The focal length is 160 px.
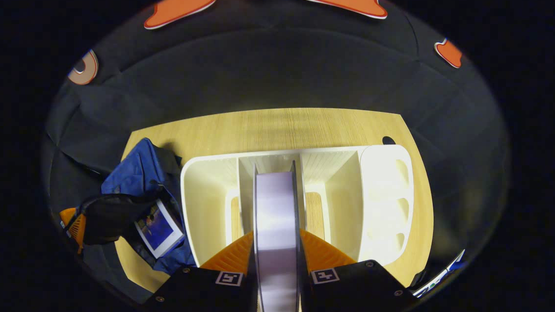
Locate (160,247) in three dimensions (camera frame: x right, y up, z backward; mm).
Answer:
(-272, -239, -226)

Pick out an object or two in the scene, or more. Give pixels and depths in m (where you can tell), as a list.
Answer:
- schoolbag (135, 171)
- book (276, 215): 0.121 m
- bookshelf (206, 181): 0.252 m

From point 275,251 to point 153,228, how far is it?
34.9 centimetres

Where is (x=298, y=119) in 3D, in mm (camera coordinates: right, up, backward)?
(60, 115, -429)

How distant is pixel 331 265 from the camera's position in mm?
70

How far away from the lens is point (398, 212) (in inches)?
6.08

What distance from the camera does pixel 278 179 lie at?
0.140 meters

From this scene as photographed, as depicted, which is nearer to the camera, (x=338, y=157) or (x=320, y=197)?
(x=338, y=157)

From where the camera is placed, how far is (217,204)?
11.85 inches

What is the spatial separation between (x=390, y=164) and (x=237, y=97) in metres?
0.364

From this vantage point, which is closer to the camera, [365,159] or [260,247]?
[260,247]

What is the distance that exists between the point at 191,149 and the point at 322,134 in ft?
1.224

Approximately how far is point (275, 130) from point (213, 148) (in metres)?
0.178

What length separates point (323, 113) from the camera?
43.7 centimetres

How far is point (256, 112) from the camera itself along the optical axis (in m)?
0.447

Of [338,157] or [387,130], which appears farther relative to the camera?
[387,130]

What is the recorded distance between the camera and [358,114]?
435 millimetres

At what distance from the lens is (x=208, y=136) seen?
42.6 centimetres
